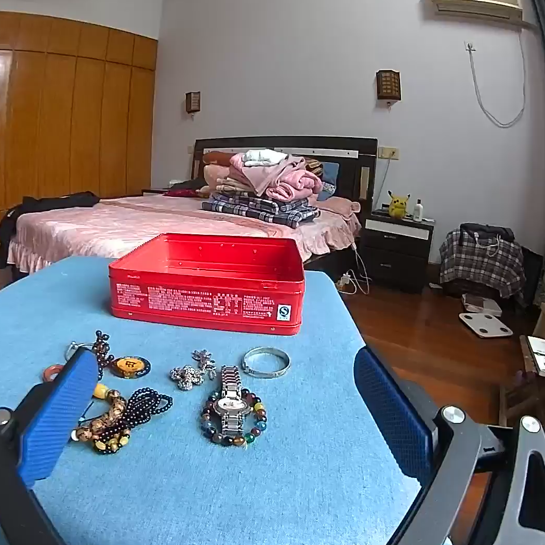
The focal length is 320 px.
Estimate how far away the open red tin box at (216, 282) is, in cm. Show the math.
Physical span ~ 23.5 cm
Edges: (108, 276), (305, 288)
Span in pixels = sqrt((305 - 108)**2 + (288 - 276)**2) = 197 px
Depth = focal length * physical span / span in pixels = 320 * 23.5 / 197 = 38.2 cm
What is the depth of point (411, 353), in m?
1.17
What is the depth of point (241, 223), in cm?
145.0
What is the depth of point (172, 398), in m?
0.24
